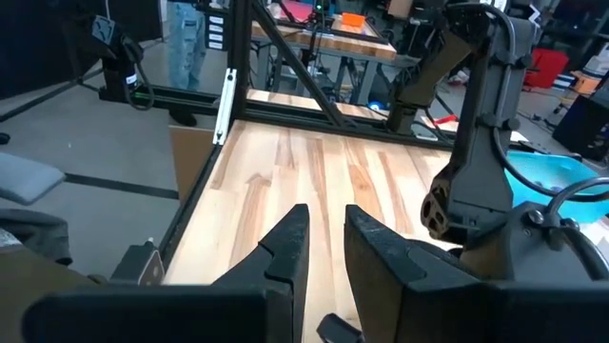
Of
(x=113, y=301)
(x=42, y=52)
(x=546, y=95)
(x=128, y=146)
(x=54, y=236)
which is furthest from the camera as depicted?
(x=546, y=95)

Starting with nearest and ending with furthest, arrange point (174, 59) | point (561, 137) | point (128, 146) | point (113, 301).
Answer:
1. point (113, 301)
2. point (174, 59)
3. point (128, 146)
4. point (561, 137)

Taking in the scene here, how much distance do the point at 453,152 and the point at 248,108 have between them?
0.475 meters

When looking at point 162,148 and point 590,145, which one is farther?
point 590,145

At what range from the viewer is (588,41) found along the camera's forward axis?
352.4cm

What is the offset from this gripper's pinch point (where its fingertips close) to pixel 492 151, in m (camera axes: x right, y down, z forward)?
(0.171, -0.038, 0.187)

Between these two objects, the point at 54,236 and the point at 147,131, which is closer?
the point at 54,236

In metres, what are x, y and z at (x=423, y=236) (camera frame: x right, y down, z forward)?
(0.175, 0.096, 0.451)

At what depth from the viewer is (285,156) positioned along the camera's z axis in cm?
57.0

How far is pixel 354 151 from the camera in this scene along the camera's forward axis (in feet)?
2.067

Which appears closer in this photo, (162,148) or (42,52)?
(162,148)

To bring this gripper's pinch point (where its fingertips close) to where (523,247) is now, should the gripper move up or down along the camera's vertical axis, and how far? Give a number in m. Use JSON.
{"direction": "down", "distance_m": 0.032}

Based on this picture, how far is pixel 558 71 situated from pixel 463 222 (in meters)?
4.705

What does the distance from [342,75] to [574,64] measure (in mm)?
3074

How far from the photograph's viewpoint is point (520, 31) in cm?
29.7

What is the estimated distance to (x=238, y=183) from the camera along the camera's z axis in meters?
0.483

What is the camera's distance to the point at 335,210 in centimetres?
46.8

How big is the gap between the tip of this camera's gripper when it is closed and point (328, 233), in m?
0.324

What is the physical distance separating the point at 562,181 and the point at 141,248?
75.7 cm

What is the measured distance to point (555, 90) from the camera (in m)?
3.892

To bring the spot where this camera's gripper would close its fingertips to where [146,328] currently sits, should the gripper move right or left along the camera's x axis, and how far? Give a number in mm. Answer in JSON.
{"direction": "left", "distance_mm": 28}

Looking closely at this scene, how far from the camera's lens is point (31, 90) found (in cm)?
239.3

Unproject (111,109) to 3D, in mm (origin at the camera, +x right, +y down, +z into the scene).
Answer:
(-1505, -485, 2414)

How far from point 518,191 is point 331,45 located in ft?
4.178

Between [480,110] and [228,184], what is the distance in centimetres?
34.6

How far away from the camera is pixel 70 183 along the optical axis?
5.428 feet

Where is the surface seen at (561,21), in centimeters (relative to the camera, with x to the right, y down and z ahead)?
(307.7, -177.9, 365.9)
